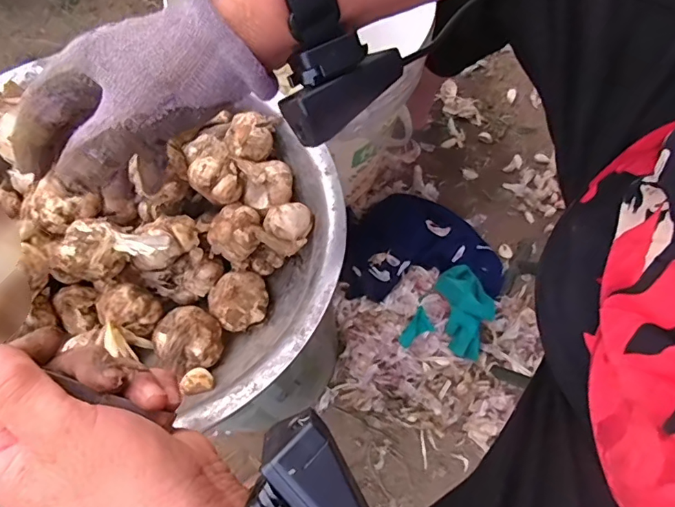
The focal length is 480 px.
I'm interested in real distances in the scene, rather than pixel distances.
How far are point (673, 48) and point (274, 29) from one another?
0.365 meters

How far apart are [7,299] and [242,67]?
0.253m

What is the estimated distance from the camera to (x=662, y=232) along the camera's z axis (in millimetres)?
289

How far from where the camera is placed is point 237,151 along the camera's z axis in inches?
16.47

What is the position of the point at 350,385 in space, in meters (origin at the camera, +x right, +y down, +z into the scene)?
(0.020, 0.202, 0.730)

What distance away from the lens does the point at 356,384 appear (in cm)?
73.1

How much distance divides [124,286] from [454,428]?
54.7 centimetres

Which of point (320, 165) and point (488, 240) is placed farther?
point (488, 240)

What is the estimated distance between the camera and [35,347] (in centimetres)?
22.3

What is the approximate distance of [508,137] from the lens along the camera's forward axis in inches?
34.53

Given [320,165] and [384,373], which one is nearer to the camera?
[320,165]

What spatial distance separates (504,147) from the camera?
868 millimetres

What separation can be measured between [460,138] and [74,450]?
81.9cm

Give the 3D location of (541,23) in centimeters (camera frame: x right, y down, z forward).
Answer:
(19.3, -21.8, 44.9)

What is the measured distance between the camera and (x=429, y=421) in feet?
2.348

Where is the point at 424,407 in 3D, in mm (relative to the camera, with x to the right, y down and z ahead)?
(132, 233, 720)

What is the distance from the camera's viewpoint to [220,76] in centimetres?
24.0

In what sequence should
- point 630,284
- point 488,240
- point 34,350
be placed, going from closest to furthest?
1. point 34,350
2. point 630,284
3. point 488,240

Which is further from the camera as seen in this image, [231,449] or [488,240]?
[488,240]

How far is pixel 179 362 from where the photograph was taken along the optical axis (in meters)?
0.382

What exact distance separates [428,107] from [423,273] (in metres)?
0.343

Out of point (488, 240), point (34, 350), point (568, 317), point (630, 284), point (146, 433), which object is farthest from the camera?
point (488, 240)

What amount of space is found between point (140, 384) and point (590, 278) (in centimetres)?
31.3
